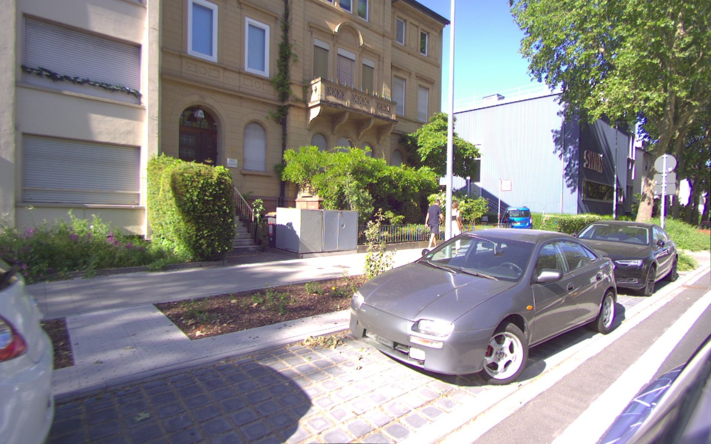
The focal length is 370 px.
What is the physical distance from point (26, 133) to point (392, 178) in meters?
11.2

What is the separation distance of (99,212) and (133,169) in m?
1.47

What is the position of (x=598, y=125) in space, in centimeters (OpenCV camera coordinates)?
(2370, -847, 3507)

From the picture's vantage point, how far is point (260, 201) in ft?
44.3

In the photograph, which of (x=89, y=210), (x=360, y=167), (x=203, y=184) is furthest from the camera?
(x=360, y=167)

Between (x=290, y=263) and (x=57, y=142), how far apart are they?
22.4 feet

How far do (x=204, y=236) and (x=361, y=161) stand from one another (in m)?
6.99

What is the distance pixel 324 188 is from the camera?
1316 centimetres

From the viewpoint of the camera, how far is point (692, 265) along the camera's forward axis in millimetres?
11455

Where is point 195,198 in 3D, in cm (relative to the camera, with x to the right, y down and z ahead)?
(-335, -40, 793)

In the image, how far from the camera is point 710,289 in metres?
8.06

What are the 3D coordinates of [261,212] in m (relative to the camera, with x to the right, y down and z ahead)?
(-3.40, -0.19, 14.05)

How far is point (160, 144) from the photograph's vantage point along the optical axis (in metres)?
11.8

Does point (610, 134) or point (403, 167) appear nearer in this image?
point (403, 167)

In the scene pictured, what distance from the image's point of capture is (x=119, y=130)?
1024cm

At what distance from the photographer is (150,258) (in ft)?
27.3

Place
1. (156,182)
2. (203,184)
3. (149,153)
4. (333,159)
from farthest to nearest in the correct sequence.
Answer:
(333,159) > (149,153) > (156,182) > (203,184)

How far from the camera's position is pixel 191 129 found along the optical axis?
12.9 meters

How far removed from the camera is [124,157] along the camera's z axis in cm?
1049

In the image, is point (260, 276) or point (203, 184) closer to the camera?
point (260, 276)

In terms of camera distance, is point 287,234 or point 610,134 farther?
point 610,134

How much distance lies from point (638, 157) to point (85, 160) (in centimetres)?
6980

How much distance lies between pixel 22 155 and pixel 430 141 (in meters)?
14.2
